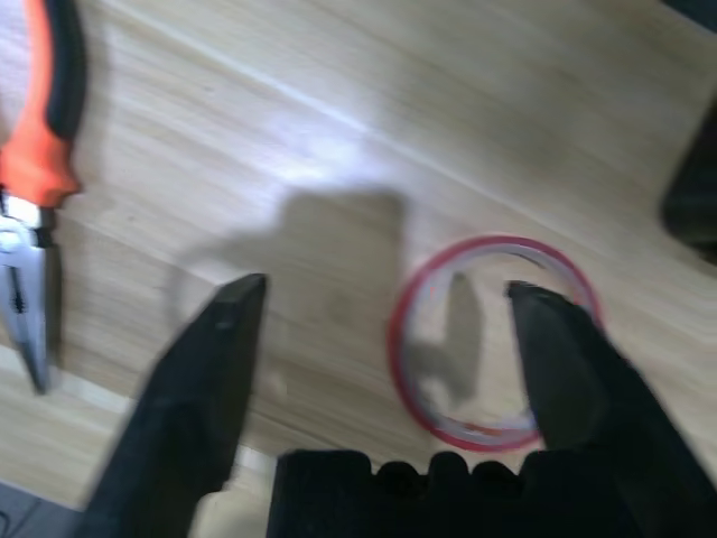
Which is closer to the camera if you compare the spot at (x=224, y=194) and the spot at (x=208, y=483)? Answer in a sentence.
Comparing the spot at (x=224, y=194) with the spot at (x=208, y=483), the nearer to the camera is the spot at (x=208, y=483).
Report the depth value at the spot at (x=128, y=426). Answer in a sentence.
The camera is separated from the spot at (x=128, y=426) by 0.070 metres.
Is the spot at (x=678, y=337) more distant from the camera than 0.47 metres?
no
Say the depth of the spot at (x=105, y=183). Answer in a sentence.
The distance between the lens and the spot at (x=105, y=183) is 0.170 metres.
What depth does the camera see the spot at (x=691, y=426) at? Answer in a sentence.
Looking through the camera, the spot at (x=691, y=426) is about 0.195 metres away.
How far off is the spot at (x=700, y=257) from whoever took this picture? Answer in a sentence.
Along the camera's viewing axis, the spot at (x=700, y=257) is 0.184 metres out.
